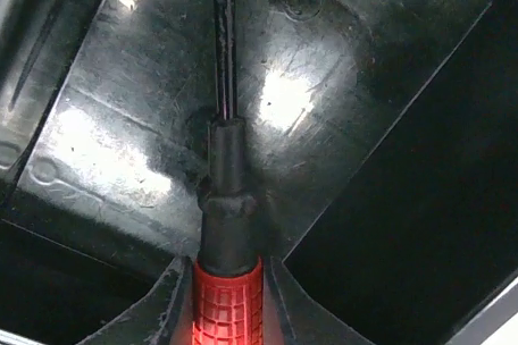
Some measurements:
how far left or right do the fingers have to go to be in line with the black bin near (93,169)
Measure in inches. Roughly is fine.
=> 2 left
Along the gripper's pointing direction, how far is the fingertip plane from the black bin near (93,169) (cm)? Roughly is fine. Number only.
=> 3
